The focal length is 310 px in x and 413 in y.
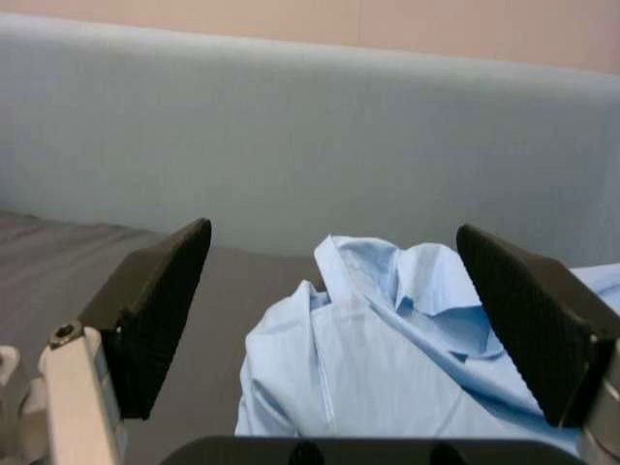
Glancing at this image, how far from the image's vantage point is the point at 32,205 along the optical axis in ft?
2.805

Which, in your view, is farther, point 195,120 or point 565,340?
point 195,120

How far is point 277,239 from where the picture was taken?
80.3cm

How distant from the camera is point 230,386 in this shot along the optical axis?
0.417 metres

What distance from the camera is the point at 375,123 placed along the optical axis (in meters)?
0.704

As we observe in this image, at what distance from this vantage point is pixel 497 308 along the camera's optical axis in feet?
0.350

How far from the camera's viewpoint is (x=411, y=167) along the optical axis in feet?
2.354

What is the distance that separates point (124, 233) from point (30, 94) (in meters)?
0.327

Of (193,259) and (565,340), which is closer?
(565,340)

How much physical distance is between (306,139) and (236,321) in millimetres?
360

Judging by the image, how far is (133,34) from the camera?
0.699 m

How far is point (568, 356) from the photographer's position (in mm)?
80

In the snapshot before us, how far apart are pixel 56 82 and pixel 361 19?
2.388 feet

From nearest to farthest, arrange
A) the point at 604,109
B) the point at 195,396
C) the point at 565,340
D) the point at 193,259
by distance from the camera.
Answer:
1. the point at 565,340
2. the point at 193,259
3. the point at 195,396
4. the point at 604,109

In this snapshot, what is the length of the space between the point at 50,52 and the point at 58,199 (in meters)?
0.278

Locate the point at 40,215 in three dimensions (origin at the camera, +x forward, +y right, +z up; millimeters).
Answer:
(862, -734, 41)

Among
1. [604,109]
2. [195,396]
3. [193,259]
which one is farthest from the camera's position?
[604,109]

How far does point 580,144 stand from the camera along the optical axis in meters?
0.653

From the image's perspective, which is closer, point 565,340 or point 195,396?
point 565,340

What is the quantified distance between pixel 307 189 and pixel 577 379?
695 millimetres

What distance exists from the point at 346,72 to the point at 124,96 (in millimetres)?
519

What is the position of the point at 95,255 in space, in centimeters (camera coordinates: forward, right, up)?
(66.7, -44.9, -3.1)

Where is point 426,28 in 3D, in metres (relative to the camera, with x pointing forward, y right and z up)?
(0.712, 0.274, 0.353)
